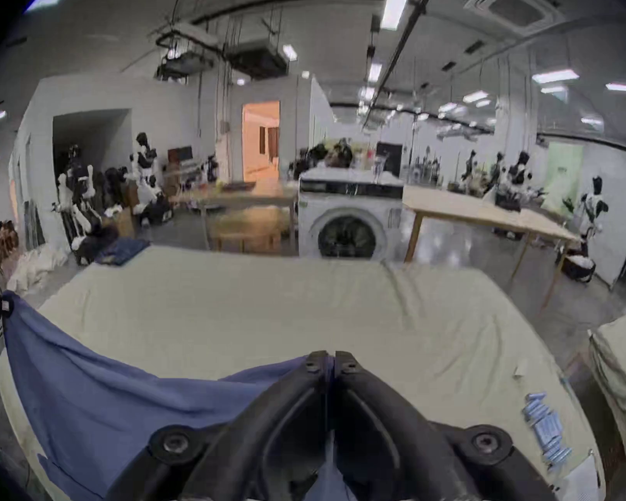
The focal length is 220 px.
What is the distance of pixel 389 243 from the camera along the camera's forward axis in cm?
124.0

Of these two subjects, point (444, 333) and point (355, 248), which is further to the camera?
point (355, 248)

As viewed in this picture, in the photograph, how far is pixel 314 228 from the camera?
1274mm

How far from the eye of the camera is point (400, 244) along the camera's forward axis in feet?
4.122

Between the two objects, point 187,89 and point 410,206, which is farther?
point 187,89

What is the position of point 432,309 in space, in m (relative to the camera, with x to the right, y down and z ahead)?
(0.364, 0.180, 0.590)

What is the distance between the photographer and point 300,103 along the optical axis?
16.590 feet

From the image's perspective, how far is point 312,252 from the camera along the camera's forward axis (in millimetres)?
1347

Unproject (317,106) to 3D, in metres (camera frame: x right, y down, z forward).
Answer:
(0.067, -4.290, 5.678)

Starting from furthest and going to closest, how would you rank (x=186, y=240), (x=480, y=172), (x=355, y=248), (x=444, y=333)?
(x=480, y=172)
(x=186, y=240)
(x=355, y=248)
(x=444, y=333)

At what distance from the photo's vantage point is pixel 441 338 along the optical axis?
1.596 feet

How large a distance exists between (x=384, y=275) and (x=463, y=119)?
26.539ft

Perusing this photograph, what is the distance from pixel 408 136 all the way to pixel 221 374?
796.1 cm

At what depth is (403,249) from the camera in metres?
1.291

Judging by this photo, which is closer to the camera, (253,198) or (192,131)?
(253,198)

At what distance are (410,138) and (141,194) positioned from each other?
759.9cm

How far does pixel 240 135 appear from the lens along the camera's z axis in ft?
18.311

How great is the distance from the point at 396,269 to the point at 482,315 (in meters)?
0.367

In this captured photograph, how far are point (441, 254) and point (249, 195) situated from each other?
2195mm

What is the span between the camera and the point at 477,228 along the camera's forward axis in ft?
10.558

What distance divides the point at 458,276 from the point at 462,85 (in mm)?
8374

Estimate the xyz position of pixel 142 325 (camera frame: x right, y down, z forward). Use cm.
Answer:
(-51.5, 21.5, 50.7)

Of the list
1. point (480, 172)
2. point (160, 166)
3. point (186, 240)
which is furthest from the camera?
point (480, 172)
